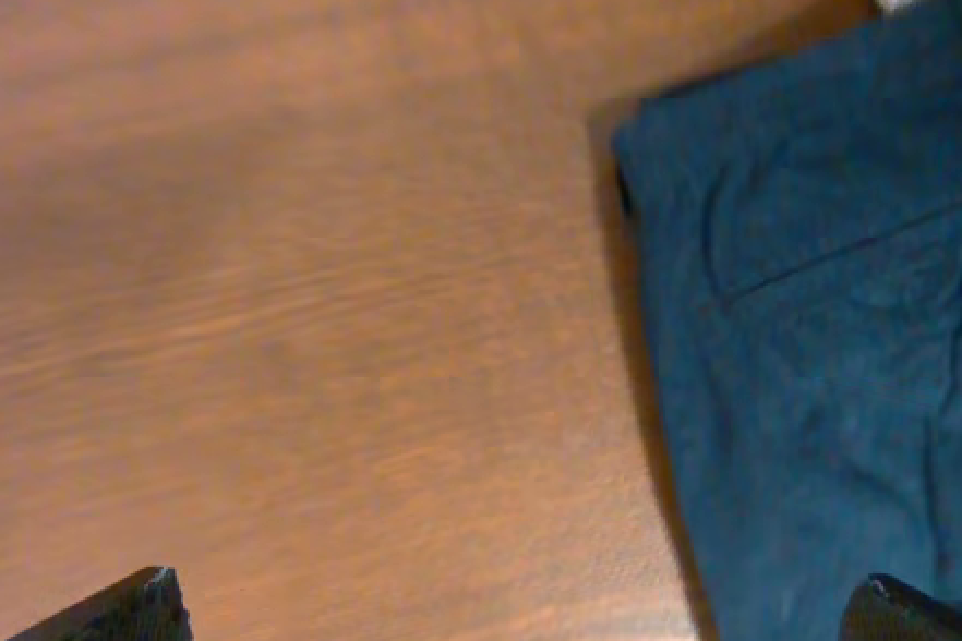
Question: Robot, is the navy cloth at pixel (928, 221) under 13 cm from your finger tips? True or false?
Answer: false

